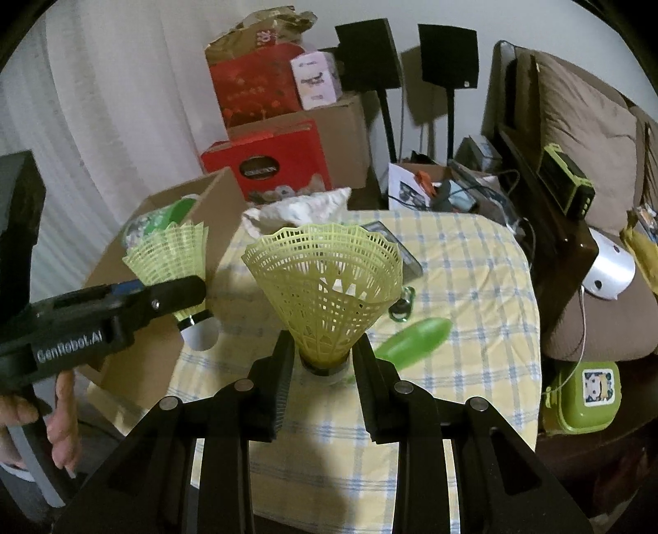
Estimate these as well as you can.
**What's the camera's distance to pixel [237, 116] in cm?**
58.9 cm

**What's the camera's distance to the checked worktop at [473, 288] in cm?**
24.6 cm

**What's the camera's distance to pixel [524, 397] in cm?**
15.7 cm

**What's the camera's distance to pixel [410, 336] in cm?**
22.6 cm

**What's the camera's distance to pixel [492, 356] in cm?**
19.3 cm

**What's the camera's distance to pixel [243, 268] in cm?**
34.1 cm

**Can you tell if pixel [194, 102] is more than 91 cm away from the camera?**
nope

